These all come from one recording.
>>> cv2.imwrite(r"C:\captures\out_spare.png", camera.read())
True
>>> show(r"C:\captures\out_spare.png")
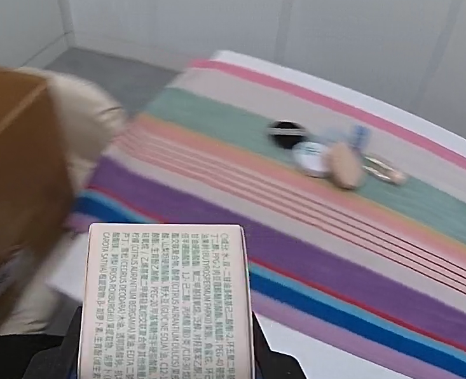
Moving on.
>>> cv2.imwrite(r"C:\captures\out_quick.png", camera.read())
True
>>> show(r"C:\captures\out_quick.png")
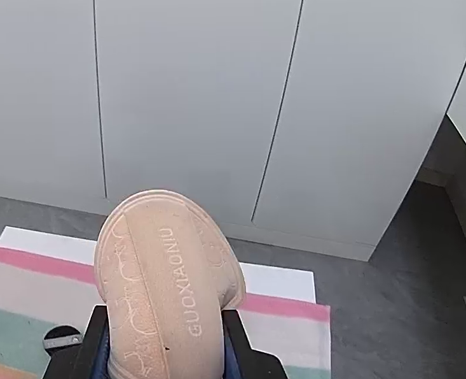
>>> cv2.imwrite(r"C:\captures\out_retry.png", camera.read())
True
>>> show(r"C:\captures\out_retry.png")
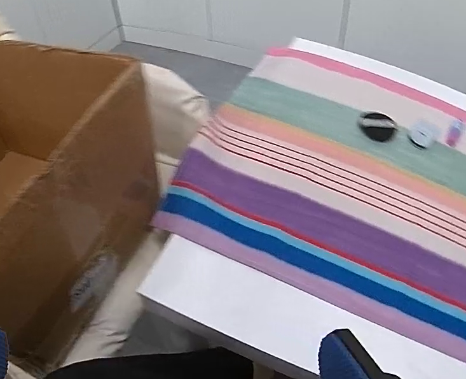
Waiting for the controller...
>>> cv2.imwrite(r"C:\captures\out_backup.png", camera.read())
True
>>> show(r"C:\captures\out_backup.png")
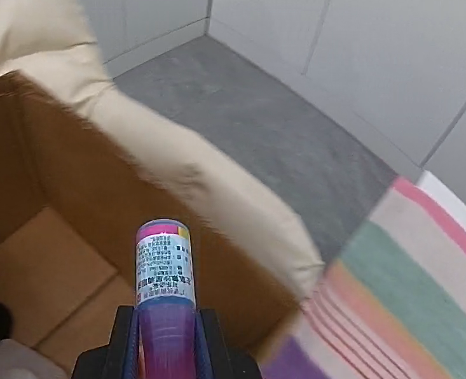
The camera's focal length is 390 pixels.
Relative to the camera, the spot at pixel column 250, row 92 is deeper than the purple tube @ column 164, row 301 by 115.6 cm.
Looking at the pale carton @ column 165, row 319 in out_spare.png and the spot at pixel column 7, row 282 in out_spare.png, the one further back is the spot at pixel column 7, row 282 in out_spare.png.
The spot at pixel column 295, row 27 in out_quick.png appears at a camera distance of 83.1 cm.
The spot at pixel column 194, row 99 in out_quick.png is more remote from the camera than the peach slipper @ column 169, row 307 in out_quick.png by 87.6 cm.
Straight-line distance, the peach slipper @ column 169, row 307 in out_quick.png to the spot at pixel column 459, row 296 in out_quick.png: 150.4 cm.
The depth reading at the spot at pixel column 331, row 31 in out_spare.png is 110.0 cm.
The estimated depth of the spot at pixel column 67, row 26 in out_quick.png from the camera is 84.7 cm.
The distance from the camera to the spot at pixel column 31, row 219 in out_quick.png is 120.2 cm.
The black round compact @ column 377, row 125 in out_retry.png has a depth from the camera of 52.4 cm.
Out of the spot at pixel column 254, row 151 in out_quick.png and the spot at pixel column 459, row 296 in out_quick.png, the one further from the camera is the spot at pixel column 459, row 296 in out_quick.png.
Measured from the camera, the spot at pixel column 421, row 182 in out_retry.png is 48.1 cm away.
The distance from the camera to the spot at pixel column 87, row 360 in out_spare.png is 8.2 cm.
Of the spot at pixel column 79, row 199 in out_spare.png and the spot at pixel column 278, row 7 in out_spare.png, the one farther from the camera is the spot at pixel column 278, row 7 in out_spare.png.
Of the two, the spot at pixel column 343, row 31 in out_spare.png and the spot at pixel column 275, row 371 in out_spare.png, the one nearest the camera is the spot at pixel column 275, row 371 in out_spare.png.
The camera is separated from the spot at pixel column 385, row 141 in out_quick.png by 100.2 cm.
